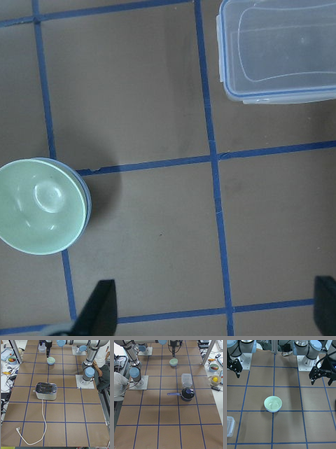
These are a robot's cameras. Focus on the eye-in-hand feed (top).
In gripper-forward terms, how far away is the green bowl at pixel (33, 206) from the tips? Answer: Approx. 32.4 cm
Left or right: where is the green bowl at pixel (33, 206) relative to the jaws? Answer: Left
